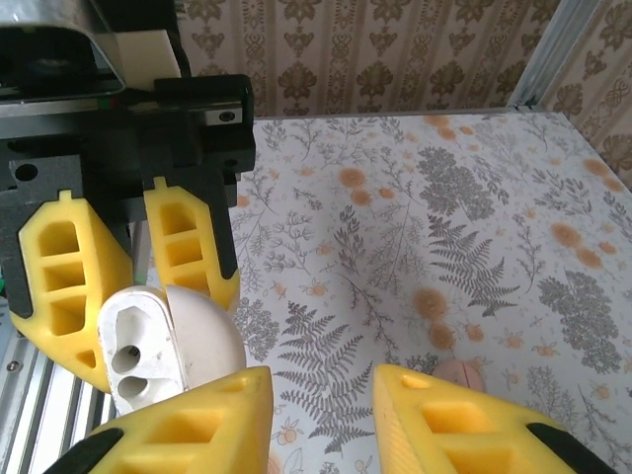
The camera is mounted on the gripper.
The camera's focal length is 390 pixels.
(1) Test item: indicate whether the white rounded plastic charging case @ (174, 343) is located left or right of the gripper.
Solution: Left.
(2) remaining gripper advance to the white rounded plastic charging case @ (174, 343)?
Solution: Roughly 0.6 inches.
